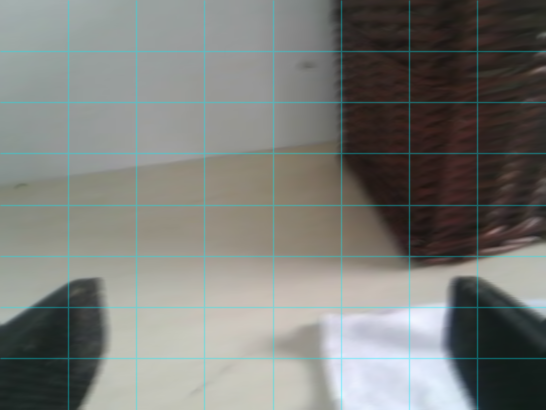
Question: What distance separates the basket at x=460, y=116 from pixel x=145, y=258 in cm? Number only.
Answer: 34.0

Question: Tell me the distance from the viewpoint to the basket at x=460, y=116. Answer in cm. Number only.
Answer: 35.6

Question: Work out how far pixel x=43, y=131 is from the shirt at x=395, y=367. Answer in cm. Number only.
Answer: 49.9

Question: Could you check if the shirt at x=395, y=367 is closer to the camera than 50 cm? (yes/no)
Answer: yes

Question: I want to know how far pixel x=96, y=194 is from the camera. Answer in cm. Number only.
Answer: 60.0

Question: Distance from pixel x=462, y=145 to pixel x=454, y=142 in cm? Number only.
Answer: 1.0

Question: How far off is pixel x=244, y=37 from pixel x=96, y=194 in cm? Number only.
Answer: 27.6

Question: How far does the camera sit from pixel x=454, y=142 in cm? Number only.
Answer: 36.9

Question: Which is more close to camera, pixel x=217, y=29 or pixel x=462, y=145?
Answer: pixel x=462, y=145

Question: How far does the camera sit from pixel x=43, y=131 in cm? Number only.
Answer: 58.9

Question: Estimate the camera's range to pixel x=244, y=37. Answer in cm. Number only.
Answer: 55.6

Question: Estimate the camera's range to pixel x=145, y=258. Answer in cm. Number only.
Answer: 49.7

